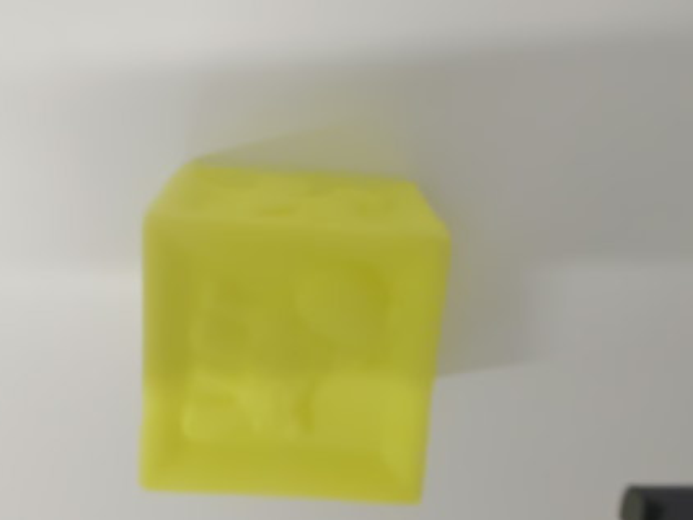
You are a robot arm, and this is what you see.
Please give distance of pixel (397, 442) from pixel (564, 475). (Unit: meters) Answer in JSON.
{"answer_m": 0.083}
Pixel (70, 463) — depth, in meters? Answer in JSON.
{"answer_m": 0.214}
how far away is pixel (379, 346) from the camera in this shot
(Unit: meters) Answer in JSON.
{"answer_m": 0.155}
